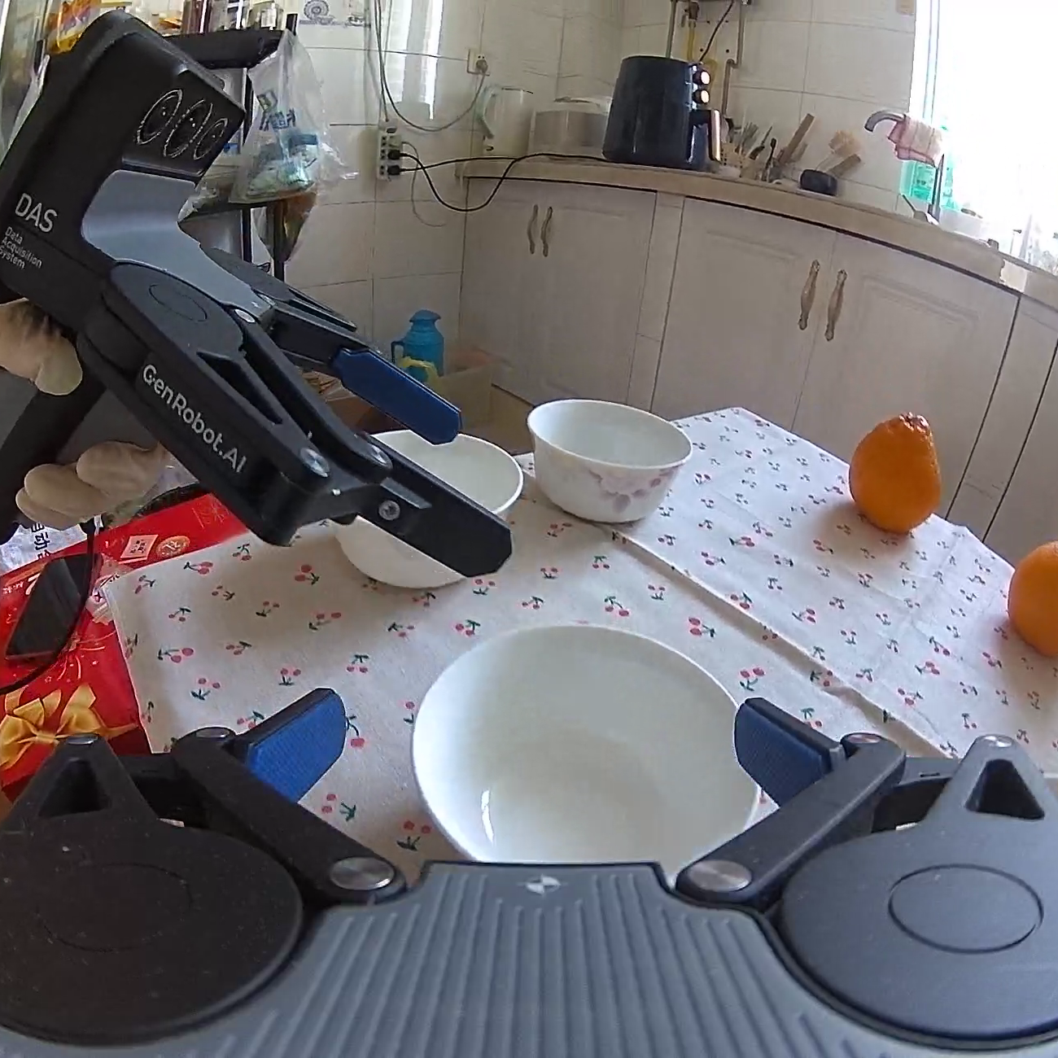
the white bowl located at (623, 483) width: 9 centimetres.
